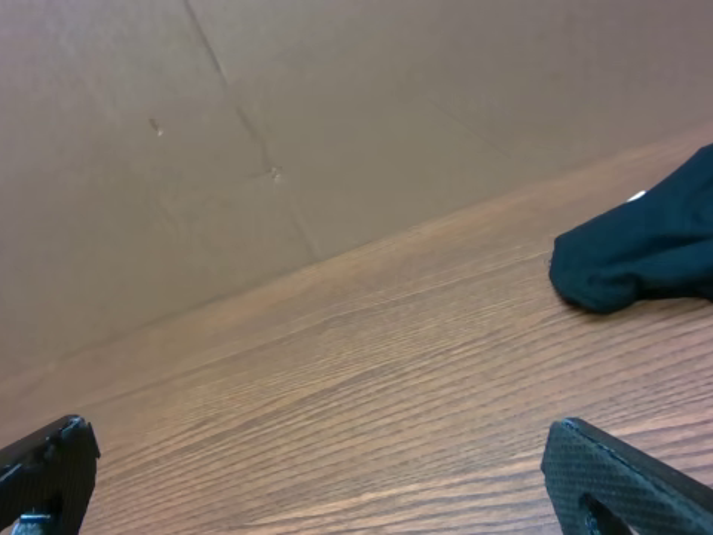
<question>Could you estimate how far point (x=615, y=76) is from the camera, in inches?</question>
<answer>21.6 in</answer>
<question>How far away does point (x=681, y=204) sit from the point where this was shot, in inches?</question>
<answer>16.5 in</answer>
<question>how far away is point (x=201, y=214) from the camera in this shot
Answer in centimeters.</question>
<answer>60.8 cm</answer>
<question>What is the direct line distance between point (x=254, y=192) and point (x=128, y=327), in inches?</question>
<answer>11.5 in</answer>
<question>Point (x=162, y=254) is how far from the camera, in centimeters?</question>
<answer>63.3 cm</answer>
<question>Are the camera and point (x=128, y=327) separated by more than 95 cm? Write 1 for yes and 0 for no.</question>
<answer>0</answer>
